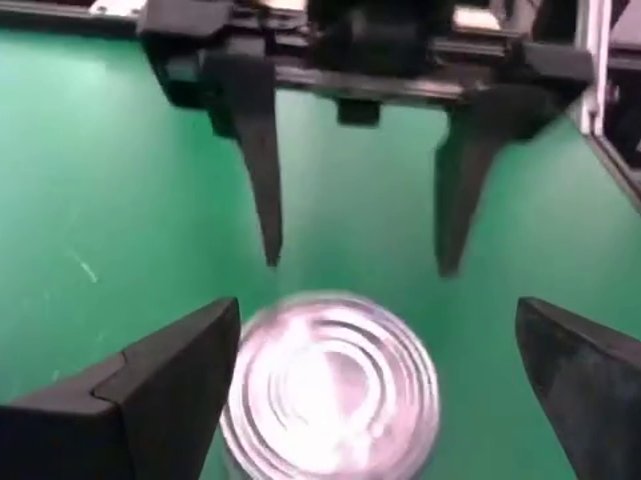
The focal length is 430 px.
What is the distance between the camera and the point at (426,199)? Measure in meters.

0.290 meters

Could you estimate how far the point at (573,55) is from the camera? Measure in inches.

6.8 inches

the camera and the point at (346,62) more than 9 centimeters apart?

yes

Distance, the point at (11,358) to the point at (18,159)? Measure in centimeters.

15.4 centimeters

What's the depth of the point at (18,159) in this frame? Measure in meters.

0.291 meters

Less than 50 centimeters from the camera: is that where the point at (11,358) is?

yes

